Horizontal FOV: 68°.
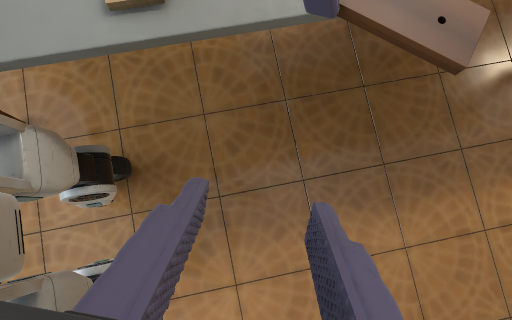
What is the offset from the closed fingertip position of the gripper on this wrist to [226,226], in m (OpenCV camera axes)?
(-0.102, 0.200, 1.086)

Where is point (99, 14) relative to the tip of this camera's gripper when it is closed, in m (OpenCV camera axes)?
(-0.227, -0.238, 0.340)

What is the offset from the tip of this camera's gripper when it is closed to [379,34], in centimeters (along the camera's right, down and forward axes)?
(9.3, -12.3, 8.2)

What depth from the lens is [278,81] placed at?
139.2 centimetres

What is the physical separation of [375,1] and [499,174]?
137.4cm

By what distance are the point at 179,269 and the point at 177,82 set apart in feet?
4.242

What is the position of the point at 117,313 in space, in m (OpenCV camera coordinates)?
(-0.033, 0.036, 0.090)

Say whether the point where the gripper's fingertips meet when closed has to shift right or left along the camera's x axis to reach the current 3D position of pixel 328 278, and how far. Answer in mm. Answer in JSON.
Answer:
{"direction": "right", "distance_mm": 27}

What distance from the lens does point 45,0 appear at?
545mm

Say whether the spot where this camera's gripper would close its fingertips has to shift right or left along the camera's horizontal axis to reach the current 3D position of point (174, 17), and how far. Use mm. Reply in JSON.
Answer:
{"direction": "left", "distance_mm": 120}

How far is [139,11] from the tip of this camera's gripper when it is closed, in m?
0.455

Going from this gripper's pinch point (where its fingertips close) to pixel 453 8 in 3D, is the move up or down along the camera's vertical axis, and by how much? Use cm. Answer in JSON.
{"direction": "up", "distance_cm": 14.1}

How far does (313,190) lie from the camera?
1.332 m

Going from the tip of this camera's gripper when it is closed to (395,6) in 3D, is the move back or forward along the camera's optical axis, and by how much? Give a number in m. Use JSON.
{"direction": "forward", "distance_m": 0.075}

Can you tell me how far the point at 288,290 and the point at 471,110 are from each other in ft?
3.112

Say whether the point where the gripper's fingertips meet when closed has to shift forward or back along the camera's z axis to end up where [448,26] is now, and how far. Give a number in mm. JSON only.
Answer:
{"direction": "forward", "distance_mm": 74}

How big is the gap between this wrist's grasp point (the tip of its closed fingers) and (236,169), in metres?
1.124

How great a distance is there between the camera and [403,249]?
1.316 metres

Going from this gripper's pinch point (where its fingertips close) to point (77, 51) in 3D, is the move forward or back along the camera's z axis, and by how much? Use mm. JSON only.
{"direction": "forward", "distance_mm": 332}

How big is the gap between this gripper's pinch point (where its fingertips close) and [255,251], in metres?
1.115
